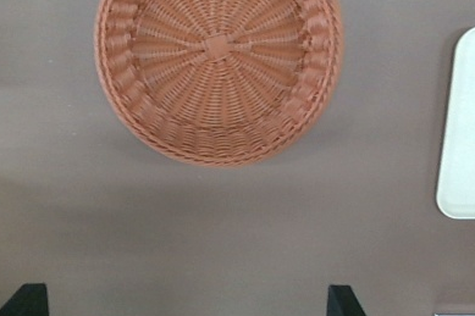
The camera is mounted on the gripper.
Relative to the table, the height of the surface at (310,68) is 31 mm.
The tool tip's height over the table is 480 mm.
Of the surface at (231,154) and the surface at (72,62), the surface at (72,62) is lower.
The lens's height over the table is 627 mm.
